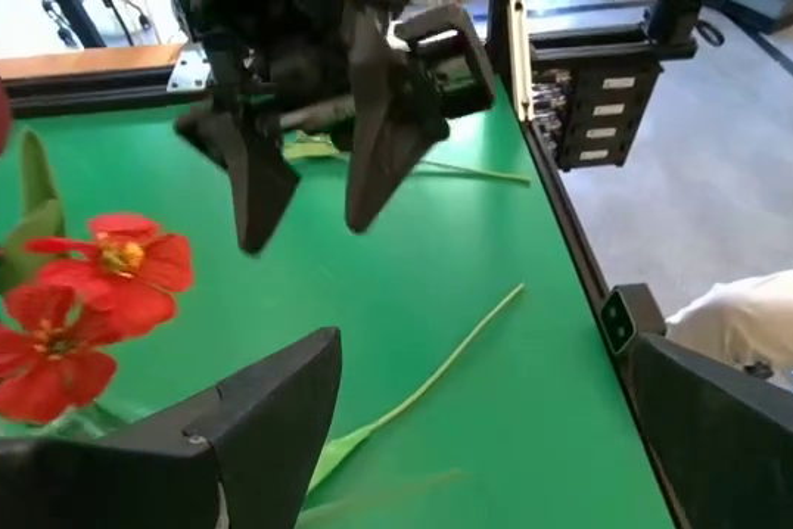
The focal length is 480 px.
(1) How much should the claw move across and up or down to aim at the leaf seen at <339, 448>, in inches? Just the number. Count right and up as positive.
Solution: (-3.1, -7.6)
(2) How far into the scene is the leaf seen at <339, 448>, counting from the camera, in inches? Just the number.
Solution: 14.1
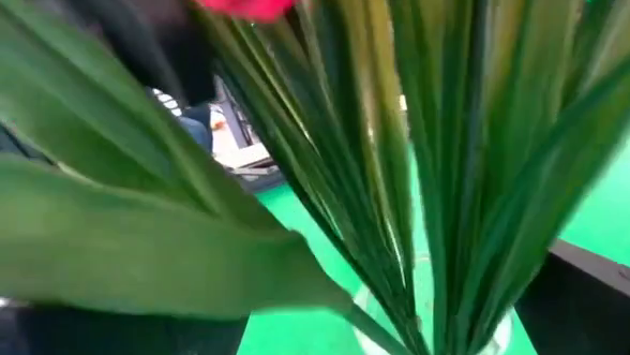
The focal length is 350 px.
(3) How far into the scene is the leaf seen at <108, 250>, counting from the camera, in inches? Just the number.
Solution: 1.7
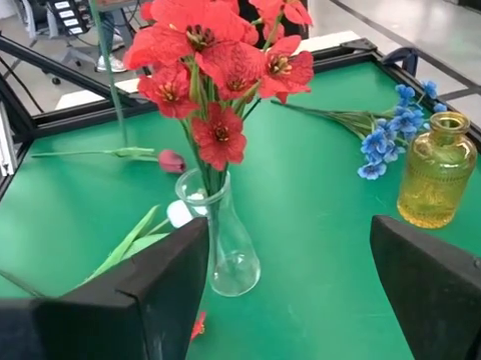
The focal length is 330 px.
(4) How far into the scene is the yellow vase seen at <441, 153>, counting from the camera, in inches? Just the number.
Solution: 12.7
